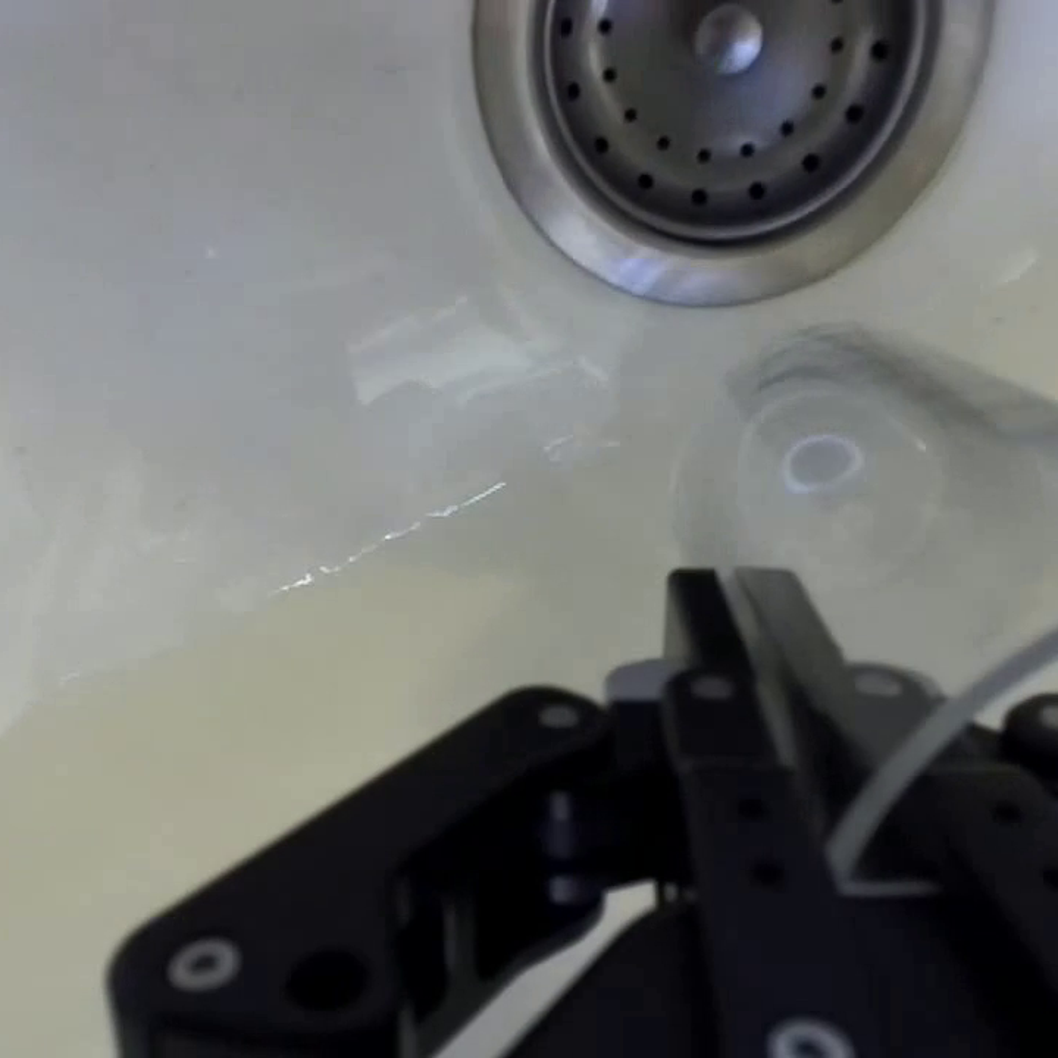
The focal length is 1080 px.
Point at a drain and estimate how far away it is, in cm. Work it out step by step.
Position in the image: (719, 134)
Edge pixels: (495, 152), (947, 152)
Apparent size = 947 − 495 = 452 px
True size ≈ 10.2 cm
Depth = focal length × true size ÷ apparent size = 1080 × 10.2 ÷ 452 = 24.4 cm
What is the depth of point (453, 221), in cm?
23.5
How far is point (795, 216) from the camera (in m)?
0.248
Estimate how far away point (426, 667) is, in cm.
29.1
